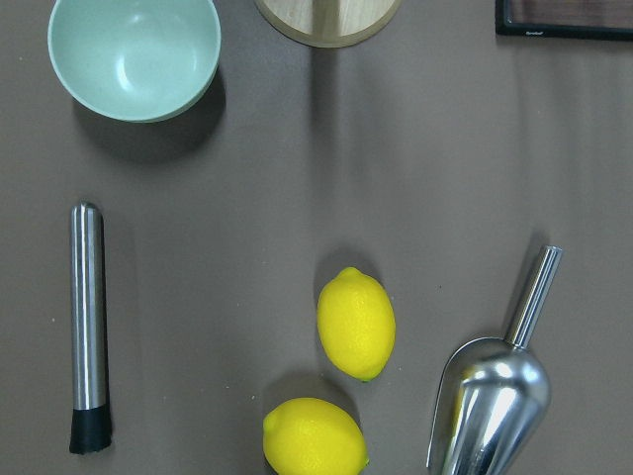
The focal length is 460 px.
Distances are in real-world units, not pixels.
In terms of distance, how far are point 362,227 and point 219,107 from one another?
6.72 inches

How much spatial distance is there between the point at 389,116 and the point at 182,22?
0.663 feet

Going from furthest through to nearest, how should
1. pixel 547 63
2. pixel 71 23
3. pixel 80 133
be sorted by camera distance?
1. pixel 547 63
2. pixel 80 133
3. pixel 71 23

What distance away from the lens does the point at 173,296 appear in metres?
0.406

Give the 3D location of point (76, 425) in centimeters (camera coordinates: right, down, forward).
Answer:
(-19.7, 15.5, 37.4)

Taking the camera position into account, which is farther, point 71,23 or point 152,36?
point 152,36

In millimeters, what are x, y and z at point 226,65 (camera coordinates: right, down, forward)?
(-84, -156, 420)

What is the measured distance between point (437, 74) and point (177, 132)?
247 millimetres

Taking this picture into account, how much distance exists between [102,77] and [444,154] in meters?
0.312

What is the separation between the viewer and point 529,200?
429 mm

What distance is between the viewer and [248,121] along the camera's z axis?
418mm

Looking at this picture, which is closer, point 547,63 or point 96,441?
point 96,441

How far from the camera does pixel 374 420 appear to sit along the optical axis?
0.411 meters

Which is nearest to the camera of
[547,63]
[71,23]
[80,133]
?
[71,23]

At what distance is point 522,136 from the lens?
1.417 ft

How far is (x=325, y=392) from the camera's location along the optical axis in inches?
16.14

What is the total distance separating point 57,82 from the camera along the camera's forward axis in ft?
1.345

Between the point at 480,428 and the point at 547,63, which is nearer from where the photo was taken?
the point at 480,428

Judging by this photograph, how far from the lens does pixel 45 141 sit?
0.407m

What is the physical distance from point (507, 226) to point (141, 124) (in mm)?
349

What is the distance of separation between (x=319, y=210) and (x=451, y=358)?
0.181m

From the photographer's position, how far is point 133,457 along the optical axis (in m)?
0.397

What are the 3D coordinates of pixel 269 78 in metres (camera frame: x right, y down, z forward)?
(-0.044, -0.145, 0.422)
